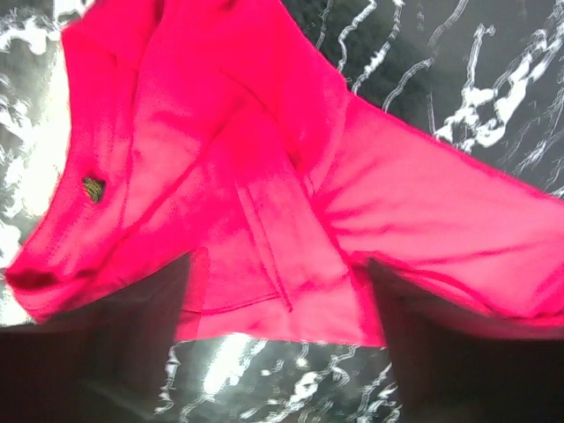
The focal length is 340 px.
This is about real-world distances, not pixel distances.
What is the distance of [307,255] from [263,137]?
97 mm

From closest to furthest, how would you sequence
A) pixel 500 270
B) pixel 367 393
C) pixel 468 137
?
pixel 468 137 < pixel 500 270 < pixel 367 393

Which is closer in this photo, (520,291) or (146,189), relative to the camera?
(146,189)

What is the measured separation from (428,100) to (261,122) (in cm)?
12.1

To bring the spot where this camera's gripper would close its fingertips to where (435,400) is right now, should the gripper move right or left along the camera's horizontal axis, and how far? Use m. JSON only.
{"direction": "right", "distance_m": 0.034}

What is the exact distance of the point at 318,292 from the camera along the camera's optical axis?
29.7cm

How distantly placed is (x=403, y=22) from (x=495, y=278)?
11.43 inches

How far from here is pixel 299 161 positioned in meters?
0.215

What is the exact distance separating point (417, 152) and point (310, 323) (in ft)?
0.578

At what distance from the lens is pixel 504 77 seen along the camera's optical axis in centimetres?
24.3

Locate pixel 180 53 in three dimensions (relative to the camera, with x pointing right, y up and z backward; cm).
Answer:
(-5.4, 8.5, -18.0)

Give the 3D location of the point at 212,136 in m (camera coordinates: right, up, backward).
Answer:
(-0.042, 0.047, -0.204)

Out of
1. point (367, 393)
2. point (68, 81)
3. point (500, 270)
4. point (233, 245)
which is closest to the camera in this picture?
point (68, 81)

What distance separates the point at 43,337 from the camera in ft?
0.154

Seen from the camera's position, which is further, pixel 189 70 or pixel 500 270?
pixel 500 270

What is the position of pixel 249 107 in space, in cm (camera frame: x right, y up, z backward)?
(-2.0, 6.4, -20.3)

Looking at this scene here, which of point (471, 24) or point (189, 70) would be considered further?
point (471, 24)

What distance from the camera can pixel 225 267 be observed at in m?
0.240

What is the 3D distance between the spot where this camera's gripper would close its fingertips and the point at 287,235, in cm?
9.0

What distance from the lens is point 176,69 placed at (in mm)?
184

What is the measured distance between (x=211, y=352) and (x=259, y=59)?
9.87 inches

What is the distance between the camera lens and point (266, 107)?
0.675ft

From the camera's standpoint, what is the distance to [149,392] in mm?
85

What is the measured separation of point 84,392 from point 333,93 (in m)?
0.185

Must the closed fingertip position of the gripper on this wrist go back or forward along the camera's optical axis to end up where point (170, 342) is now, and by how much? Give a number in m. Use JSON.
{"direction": "back", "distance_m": 0.046}

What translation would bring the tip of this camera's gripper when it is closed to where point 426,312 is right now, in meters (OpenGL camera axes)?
(0.036, -0.004, 0.068)

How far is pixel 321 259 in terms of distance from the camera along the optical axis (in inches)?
10.52
